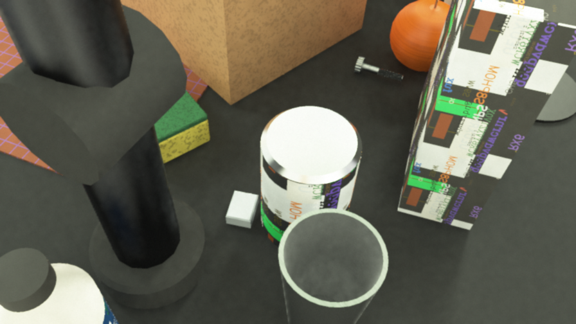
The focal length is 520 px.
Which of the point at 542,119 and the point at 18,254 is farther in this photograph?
the point at 542,119

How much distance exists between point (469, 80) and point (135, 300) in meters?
0.286

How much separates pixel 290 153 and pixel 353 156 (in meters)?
0.045

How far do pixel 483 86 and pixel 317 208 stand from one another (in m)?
0.141

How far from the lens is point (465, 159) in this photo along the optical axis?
0.400 metres

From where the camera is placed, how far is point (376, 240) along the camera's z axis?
0.333 m

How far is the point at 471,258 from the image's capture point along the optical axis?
0.448 metres

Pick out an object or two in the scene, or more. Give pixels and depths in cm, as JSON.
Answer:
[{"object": "cup", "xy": [330, 267], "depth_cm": 38.8}, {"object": "can", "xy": [306, 166], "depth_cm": 36.4}, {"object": "block", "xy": [242, 209], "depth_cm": 45.6}, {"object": "bolt", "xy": [375, 70], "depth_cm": 57.3}]

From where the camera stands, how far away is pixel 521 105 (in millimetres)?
347

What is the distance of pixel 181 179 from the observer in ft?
1.603

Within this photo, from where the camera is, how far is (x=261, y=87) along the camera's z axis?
564mm

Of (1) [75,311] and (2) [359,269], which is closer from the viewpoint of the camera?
(1) [75,311]

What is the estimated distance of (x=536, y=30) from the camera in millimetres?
303

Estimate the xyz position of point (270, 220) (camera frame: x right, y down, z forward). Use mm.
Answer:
(-14, 47, 422)

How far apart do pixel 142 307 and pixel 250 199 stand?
12.6 cm

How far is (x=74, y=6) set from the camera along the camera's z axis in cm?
21.8

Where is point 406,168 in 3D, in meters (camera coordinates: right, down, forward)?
(0.113, 0.006, 0.500)

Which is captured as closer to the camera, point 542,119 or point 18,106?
point 18,106
